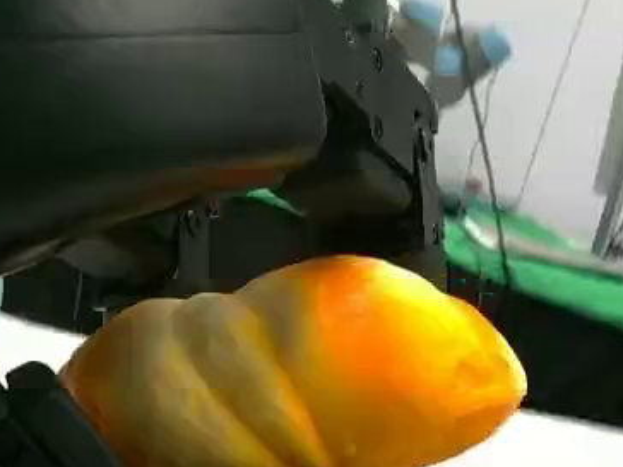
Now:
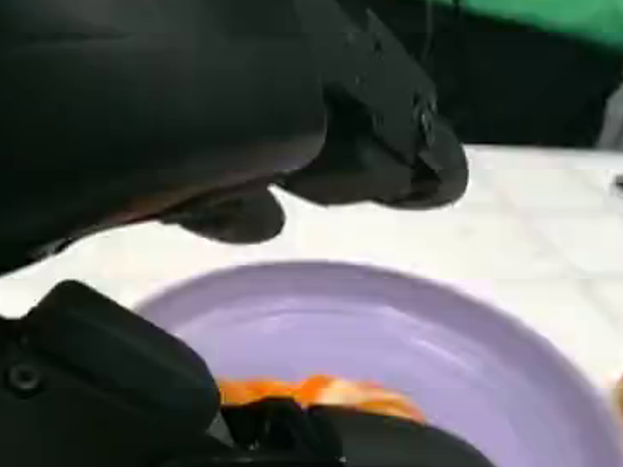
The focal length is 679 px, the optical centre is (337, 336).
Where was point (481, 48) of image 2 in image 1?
[529, 325]
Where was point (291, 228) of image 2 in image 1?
hidden
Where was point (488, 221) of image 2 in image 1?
out of view
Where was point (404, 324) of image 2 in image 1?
out of view
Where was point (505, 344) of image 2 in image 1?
out of view
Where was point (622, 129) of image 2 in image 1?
out of view
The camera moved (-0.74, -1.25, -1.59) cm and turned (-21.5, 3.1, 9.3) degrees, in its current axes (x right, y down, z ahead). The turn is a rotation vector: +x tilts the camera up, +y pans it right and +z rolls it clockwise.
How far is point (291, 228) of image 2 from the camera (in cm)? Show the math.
Same point in image 1: hidden, so can't triangulate
Estimated depth ≈ 41.8 cm
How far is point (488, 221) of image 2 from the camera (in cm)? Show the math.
Same point in image 1: out of view, so can't triangulate
Estimated depth ≈ 47.0 cm
